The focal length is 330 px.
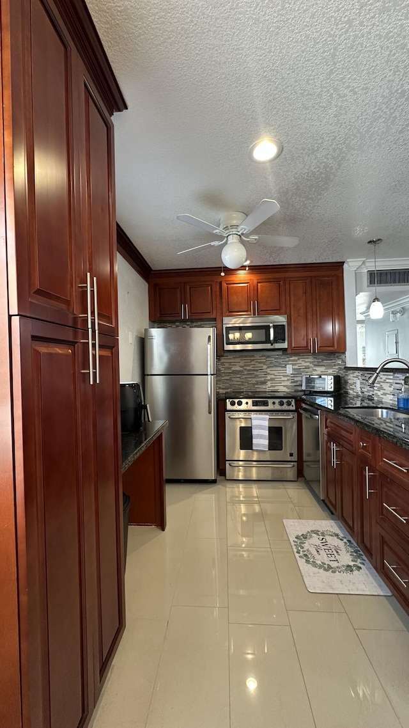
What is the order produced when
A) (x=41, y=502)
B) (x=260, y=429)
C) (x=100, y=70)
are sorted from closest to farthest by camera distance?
(x=41, y=502) < (x=100, y=70) < (x=260, y=429)

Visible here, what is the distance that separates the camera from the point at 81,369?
987 mm

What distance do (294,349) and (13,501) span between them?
3398mm

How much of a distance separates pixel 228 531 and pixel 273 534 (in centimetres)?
32

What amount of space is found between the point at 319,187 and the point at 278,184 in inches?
11.1

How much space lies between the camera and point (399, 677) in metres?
1.28

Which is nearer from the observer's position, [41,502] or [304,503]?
[41,502]

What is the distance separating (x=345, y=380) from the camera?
12.6ft

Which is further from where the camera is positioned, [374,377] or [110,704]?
[374,377]

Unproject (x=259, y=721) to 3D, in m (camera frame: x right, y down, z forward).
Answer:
(0.19, 1.22, 1.12)

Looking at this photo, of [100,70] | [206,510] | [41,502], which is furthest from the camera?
[206,510]

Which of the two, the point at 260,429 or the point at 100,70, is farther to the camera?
the point at 260,429

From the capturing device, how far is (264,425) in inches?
136

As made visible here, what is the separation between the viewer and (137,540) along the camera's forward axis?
7.60ft

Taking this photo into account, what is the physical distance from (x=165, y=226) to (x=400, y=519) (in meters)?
2.48

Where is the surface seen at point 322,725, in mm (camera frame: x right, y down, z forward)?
(397, 1214, 1102)

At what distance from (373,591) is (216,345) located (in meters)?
2.67

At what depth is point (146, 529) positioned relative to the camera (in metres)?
2.46

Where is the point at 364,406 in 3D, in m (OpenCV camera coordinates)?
(1.42, 0.38, 2.90)

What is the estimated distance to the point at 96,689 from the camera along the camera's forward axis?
1.08m

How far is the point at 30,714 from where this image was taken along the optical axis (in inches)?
27.4

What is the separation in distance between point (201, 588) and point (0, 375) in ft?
5.56

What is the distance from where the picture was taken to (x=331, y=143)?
1659mm
